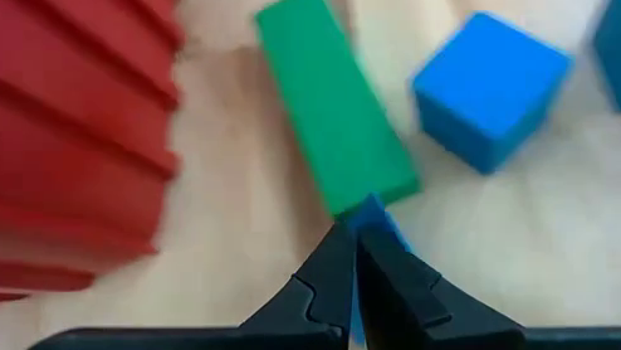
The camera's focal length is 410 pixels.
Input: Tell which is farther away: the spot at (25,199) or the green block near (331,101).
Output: The green block near (331,101)
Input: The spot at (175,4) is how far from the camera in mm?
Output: 207 millimeters
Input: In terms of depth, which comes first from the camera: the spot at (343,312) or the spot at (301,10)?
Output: The spot at (343,312)
